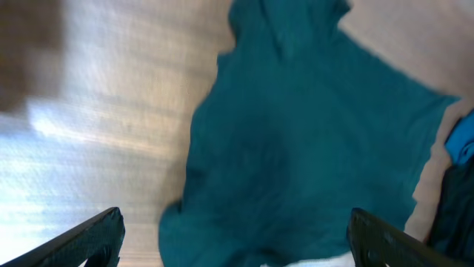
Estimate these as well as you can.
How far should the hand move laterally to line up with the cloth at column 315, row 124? right by 119 mm
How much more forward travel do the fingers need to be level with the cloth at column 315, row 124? 263 mm
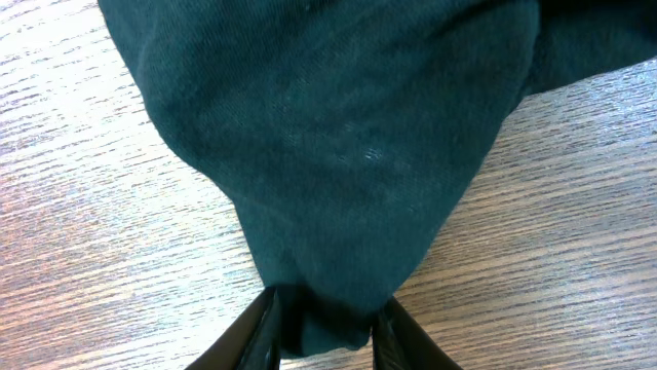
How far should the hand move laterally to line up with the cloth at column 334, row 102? right by 2 mm
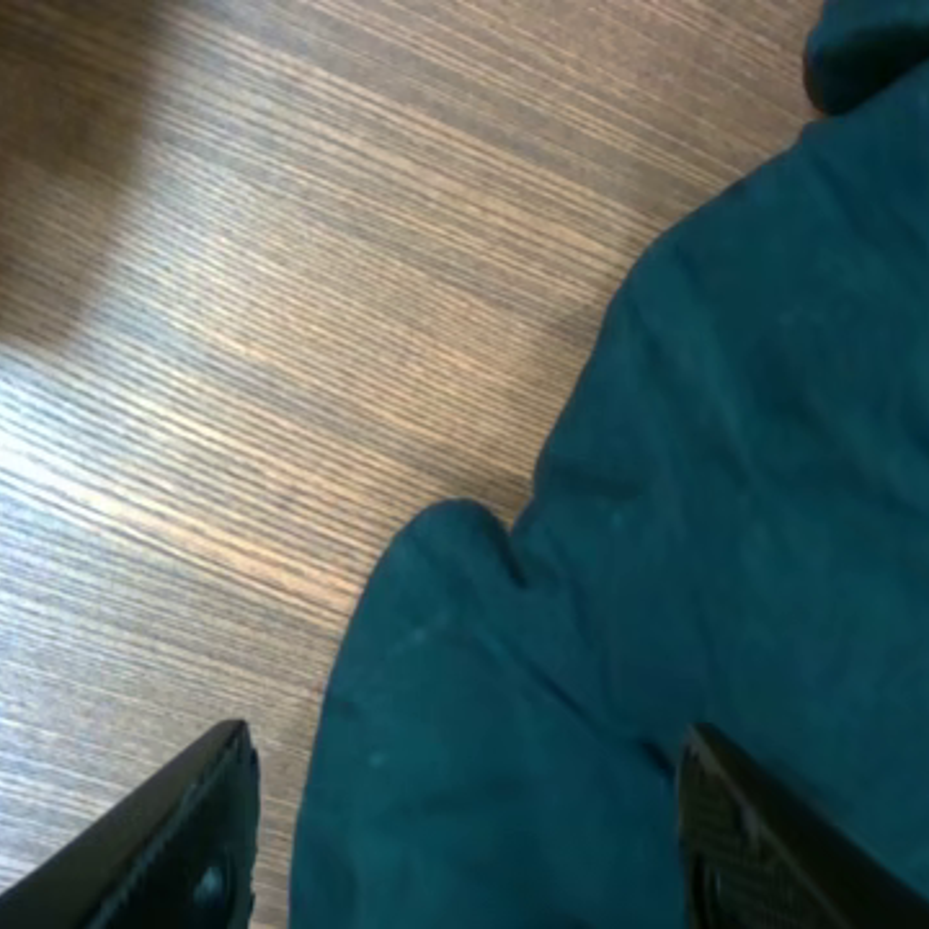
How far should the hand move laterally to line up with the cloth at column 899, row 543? right by 135 mm
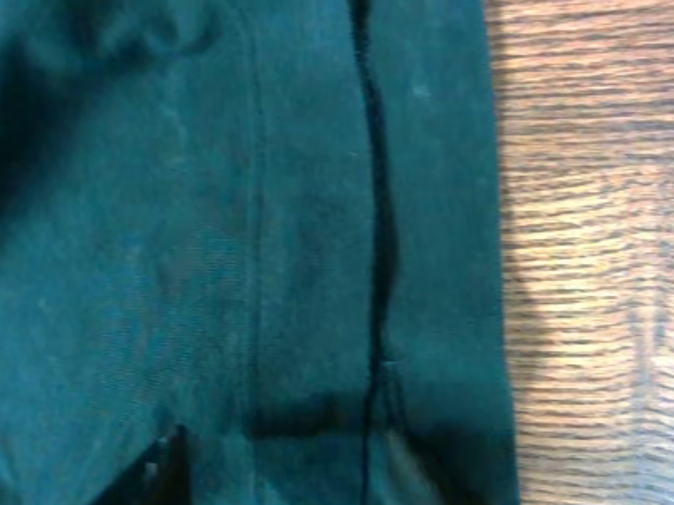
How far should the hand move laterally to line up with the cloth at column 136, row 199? left by 35 mm
